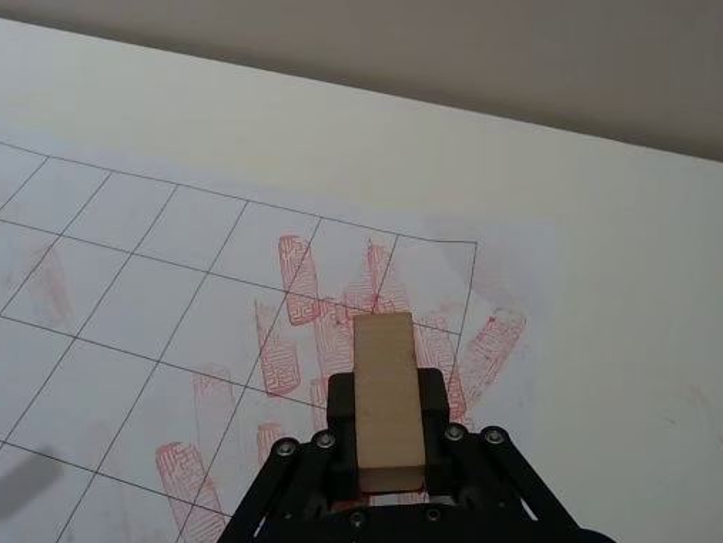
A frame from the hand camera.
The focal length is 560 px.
Q: Can you see whether the stamp at (385, 398) or the spot at (686, 32) is farther from the camera? Tell me briefly.
A: the spot at (686, 32)
Q: Along the viewing direction, how far away is the spot at (264, 496) (cm)? A rough figure will do. Tell me briefly.
A: Estimated at 14 centimetres.
Q: Compute the depth of the spot at (444, 442) in camera coordinates. (in cm) A rough figure will do. Tell me briefly.
A: Estimated at 15 centimetres.
Q: Kindly provide the distance between the spot at (686, 32) and the spot at (23, 421). (in cm) A rough figure will do. Tell me briefly.
A: Roughly 27 centimetres in a straight line.
